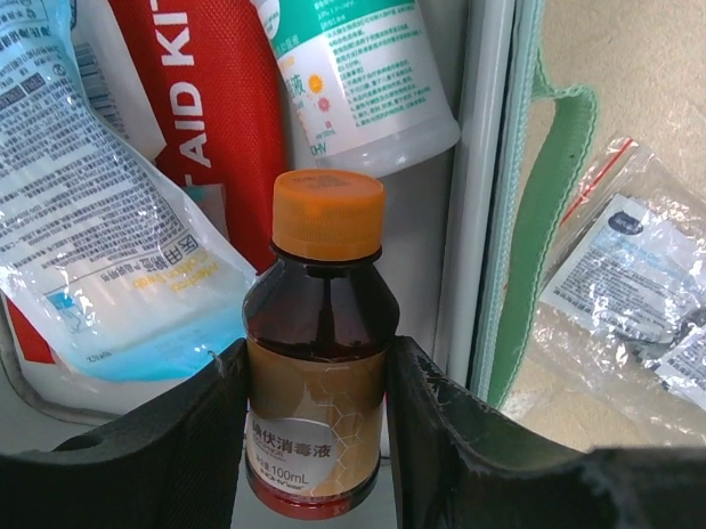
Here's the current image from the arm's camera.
Camera distance of the spot at x=579, y=387? ~0.21m
which one closer to camera, the spot at x=269, y=24 or the spot at x=154, y=360? the spot at x=269, y=24
Depth of the spot at x=526, y=246 from the viewer? ~0.18m
What is the distance between the spot at x=526, y=246 and the spot at x=154, y=360, measured point to point? ~0.15m
The spot at x=172, y=42 farther than the spot at x=359, y=232 by? ~0.04m
Please tell me the depth of the spot at x=663, y=155 as seen from the camera. ~0.17m
how far is it the spot at x=172, y=42 to the spot at x=579, y=387 ~0.20m
